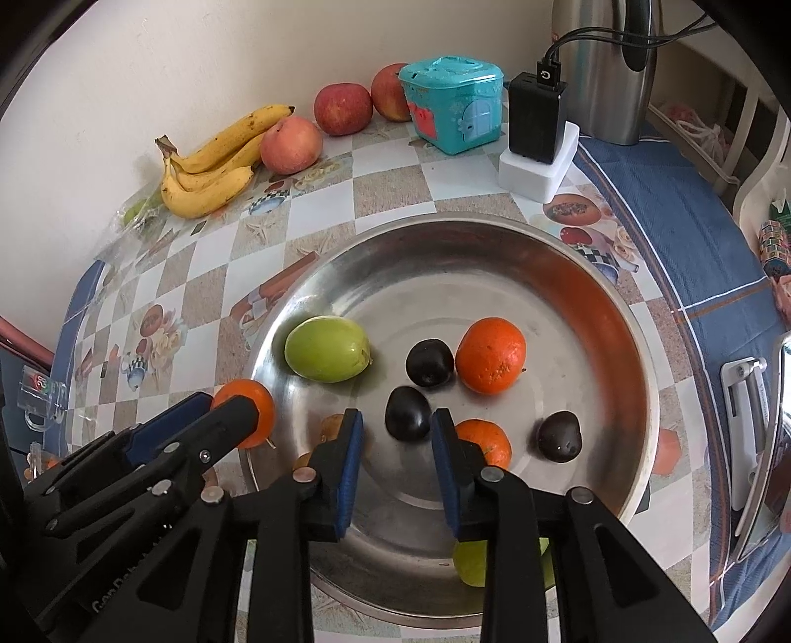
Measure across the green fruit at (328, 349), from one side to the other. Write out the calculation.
True size ≈ 3.8 cm
Edge pixels: (328, 315), (328, 383)
Size in the image = 383 - 315 = 68 px
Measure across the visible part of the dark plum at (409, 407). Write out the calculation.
True size ≈ 2.8 cm
Edge pixels: (404, 441), (413, 387)
Size in the image = √((413 - 404)² + (441 - 387)²) = 55 px
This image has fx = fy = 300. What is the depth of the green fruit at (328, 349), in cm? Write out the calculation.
Depth = focal length × true size / size in the image = 300 × 3.8 / 68 = 16.8 cm
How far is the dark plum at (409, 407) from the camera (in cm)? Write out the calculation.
Depth = focal length × true size / size in the image = 300 × 2.8 / 55 = 15.3 cm
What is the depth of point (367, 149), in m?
0.279
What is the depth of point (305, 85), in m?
0.296
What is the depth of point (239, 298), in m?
0.236
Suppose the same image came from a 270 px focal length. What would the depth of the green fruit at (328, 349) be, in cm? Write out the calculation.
Depth = focal length × true size / size in the image = 270 × 3.8 / 68 = 15.1 cm
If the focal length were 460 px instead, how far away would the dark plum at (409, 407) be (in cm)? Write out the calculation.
Depth = focal length × true size / size in the image = 460 × 2.8 / 55 = 23.4 cm
